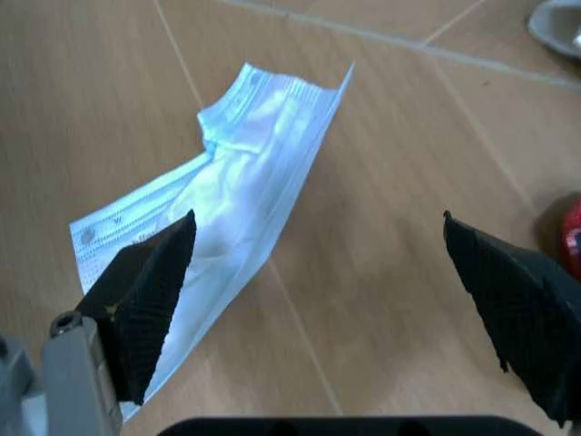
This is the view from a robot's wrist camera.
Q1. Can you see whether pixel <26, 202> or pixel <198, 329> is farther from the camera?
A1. Of the pair pixel <26, 202> and pixel <198, 329>, the one farther out is pixel <26, 202>.

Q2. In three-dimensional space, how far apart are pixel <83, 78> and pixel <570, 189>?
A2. Pixel <83, 78> and pixel <570, 189> sit about 32.2 cm from each other.

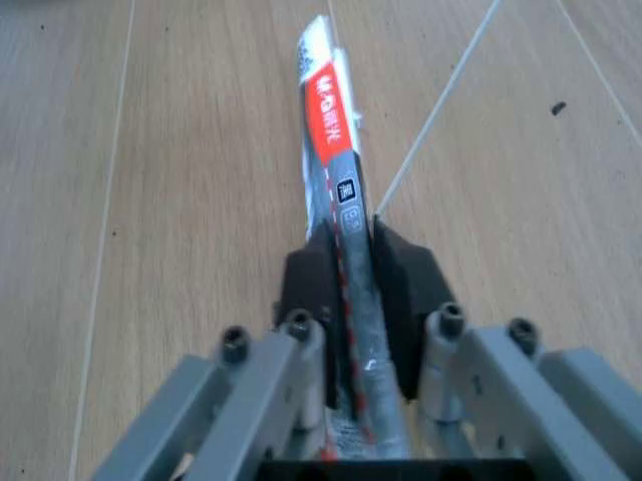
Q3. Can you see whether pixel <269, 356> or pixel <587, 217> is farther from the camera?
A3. Of the pair pixel <269, 356> and pixel <587, 217>, the one farther out is pixel <587, 217>.

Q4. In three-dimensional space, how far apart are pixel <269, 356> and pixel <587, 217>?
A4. Pixel <269, 356> and pixel <587, 217> sit about 18.1 cm from each other.

